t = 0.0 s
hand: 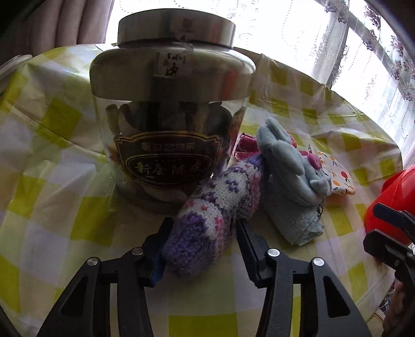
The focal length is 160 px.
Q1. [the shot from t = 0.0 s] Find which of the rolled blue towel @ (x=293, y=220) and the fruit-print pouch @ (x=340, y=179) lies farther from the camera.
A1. fruit-print pouch

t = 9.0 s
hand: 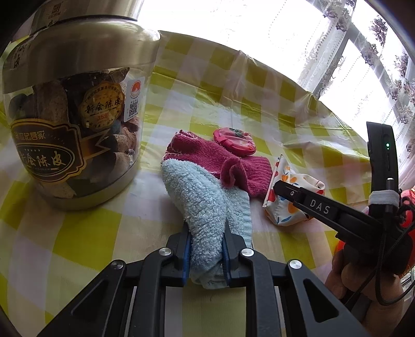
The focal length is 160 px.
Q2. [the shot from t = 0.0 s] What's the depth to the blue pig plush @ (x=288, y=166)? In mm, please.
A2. 120

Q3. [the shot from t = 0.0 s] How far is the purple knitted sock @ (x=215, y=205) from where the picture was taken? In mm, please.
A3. 93

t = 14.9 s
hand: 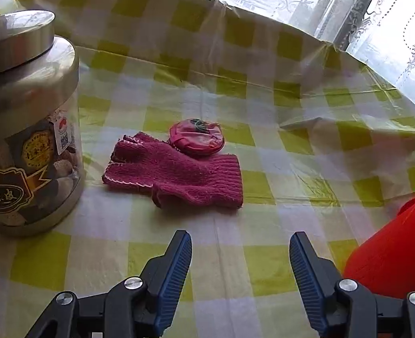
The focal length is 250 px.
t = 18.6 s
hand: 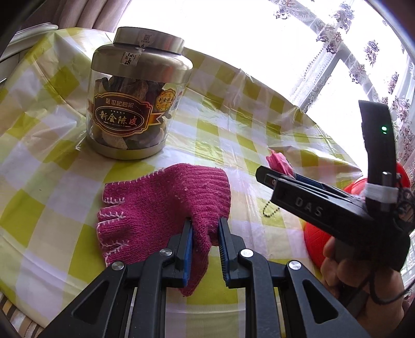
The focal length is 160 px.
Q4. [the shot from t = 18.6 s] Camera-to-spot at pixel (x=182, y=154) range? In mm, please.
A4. 260

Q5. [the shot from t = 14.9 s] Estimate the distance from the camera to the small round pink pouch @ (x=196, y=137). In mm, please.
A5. 309

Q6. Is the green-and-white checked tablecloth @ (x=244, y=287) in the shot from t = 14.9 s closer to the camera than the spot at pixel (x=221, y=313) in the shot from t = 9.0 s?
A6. no

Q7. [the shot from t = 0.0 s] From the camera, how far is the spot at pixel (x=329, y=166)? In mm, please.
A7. 229

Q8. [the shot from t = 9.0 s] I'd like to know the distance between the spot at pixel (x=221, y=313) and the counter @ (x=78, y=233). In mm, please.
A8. 134

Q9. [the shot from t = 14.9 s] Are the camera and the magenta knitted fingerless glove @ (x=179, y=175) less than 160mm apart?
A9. no

